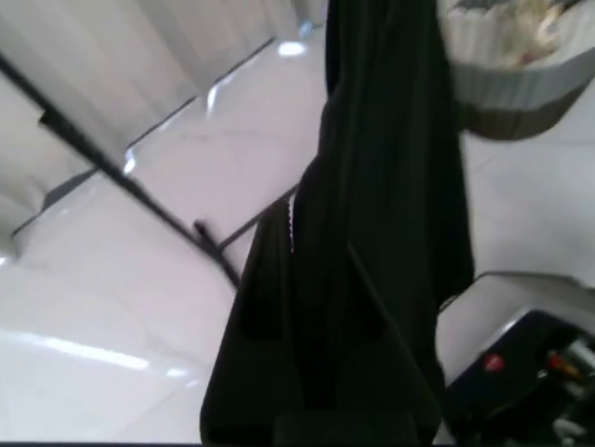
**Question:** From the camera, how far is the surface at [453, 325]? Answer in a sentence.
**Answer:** The surface at [453, 325] has a depth from the camera of 79.1 cm.

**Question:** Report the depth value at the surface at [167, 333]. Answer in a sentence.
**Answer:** Along the camera's viewing axis, the surface at [167, 333] is 116.8 cm out.

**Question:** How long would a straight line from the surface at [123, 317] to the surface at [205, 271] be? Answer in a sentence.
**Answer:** The distance from the surface at [123, 317] to the surface at [205, 271] is 30.0 cm.

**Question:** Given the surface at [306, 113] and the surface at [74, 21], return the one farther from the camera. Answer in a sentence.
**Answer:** Of the surface at [306, 113] and the surface at [74, 21], the more distant from the viewpoint is the surface at [306, 113].

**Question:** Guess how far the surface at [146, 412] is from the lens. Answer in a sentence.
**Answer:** The z-distance from the camera to the surface at [146, 412] is 108.0 cm.

